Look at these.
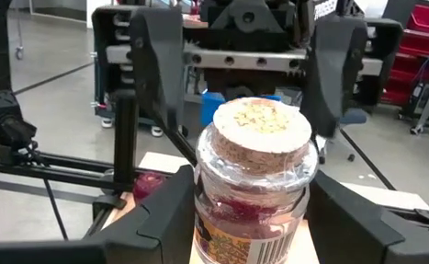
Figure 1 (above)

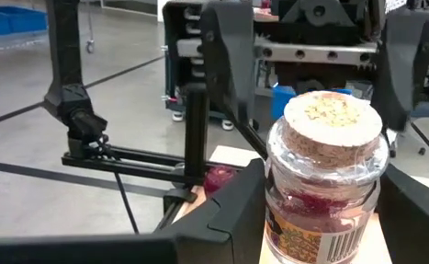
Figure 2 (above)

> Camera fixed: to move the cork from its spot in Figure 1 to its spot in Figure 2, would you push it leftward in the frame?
no
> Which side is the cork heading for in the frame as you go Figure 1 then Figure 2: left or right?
right
